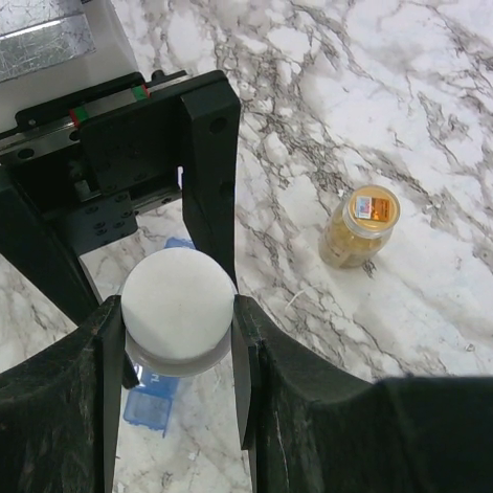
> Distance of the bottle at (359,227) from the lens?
Close to 31.1 cm.
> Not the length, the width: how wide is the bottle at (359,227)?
It measures about 4.7 cm.
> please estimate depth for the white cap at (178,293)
Its depth is about 14.0 cm.
